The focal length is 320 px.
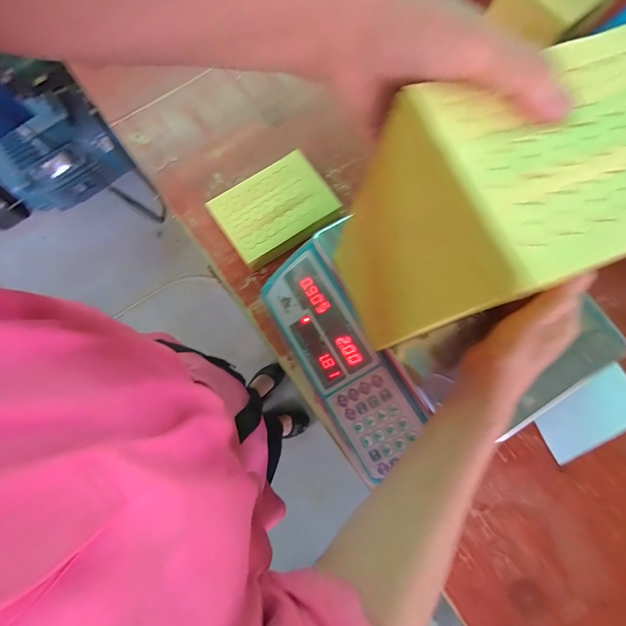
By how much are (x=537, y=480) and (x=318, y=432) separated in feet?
2.891

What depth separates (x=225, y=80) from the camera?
0.567 meters

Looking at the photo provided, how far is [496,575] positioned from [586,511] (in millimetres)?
144

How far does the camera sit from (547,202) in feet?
0.498

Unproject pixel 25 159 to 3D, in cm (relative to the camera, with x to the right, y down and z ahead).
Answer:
(-89.6, -47.9, 100.8)

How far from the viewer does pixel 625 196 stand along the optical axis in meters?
0.154

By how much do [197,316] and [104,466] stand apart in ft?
4.333

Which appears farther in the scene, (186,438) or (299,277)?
(299,277)

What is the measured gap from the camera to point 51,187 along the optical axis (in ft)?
3.630

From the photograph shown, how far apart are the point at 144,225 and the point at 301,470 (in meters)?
1.149

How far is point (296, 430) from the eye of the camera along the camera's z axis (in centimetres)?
123.4

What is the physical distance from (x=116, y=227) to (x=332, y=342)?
128.3 cm

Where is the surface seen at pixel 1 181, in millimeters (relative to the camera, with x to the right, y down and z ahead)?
(-1010, -428, 1049)

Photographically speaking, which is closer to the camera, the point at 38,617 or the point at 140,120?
the point at 38,617

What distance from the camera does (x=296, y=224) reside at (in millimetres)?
464

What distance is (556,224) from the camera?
0.149 meters

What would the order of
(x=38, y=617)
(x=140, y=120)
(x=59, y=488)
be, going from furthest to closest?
(x=140, y=120), (x=59, y=488), (x=38, y=617)

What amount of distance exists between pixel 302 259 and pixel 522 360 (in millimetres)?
255

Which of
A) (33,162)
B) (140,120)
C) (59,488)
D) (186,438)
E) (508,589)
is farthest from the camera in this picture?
(33,162)

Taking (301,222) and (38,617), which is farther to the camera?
(301,222)

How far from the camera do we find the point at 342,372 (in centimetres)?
39.3

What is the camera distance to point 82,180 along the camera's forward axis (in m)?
1.128

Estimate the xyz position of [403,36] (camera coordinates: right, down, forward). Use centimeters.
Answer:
(4.6, -14.0, 16.4)
